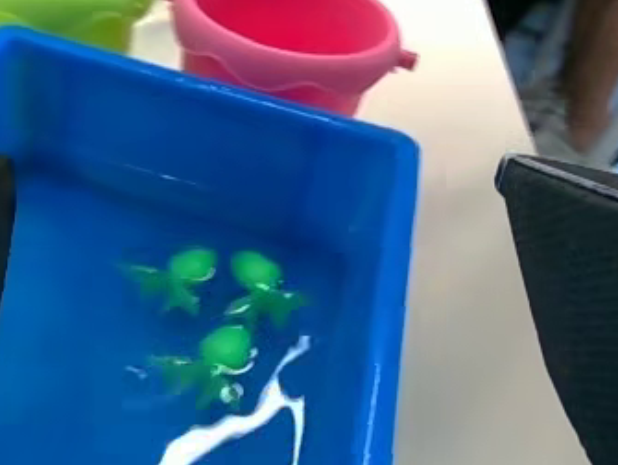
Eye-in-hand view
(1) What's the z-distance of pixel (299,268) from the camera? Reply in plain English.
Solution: Its depth is about 33.7 cm.
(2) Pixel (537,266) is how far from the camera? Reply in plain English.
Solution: Maybe 9.6 cm.
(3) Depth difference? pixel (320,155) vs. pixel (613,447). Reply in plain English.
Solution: by 24.0 cm
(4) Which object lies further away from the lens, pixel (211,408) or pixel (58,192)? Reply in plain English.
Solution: Probably pixel (58,192).
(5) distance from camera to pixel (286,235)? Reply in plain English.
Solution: Depth: 33.9 cm.
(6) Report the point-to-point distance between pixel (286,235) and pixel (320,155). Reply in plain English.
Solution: Close to 4.2 cm.
